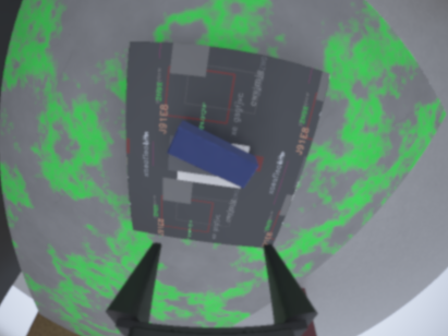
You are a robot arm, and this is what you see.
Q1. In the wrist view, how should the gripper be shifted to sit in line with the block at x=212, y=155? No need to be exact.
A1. 0 mm to the right, 44 mm up

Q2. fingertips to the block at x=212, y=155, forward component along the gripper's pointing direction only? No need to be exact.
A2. roughly 60 mm

